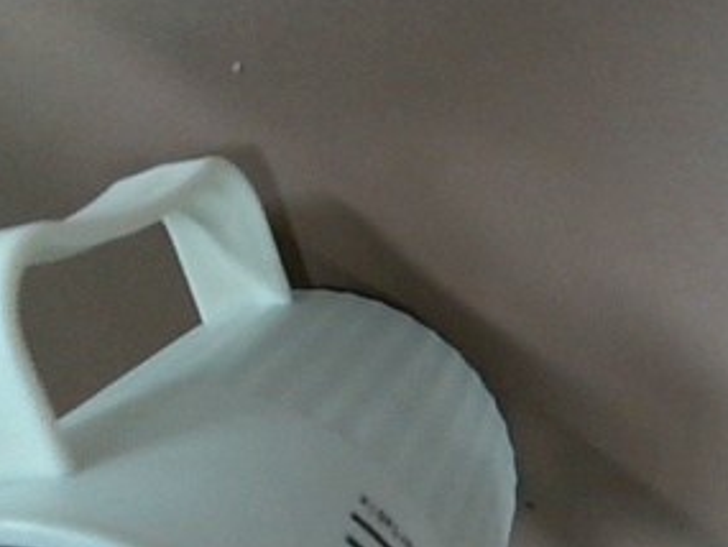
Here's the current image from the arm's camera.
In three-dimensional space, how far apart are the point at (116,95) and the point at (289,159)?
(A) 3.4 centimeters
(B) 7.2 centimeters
(A) 3.4 centimeters

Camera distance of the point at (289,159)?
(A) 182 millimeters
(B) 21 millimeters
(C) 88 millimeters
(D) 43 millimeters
(A) 182 millimeters

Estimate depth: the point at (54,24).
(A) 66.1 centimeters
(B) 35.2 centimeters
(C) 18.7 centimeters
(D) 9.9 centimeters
(C) 18.7 centimeters

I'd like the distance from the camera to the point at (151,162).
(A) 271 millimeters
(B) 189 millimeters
(B) 189 millimeters

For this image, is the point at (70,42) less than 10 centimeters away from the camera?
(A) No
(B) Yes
(A) No

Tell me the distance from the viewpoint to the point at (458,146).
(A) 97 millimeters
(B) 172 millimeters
(B) 172 millimeters

